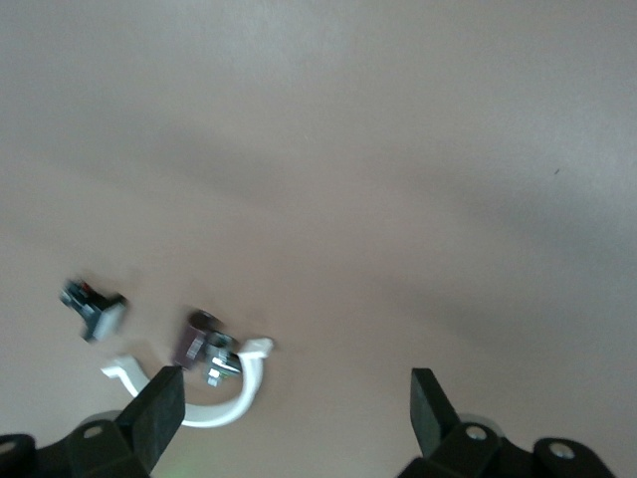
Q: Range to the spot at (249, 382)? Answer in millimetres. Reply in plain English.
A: Approximately 401 mm.
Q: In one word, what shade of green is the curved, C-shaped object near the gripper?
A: White.
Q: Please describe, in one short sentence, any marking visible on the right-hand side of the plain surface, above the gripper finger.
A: There is a tiny dark speck on the otherwise plain surface.
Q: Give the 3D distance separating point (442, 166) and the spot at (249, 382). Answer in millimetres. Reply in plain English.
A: Just about 285 mm.
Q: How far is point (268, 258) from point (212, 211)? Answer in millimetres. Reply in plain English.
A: About 68 mm.
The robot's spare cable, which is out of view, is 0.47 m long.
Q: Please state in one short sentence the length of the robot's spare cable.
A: The spare cable is 0.47 m long.
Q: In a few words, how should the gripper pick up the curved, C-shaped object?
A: Grip gently across its narrow band.
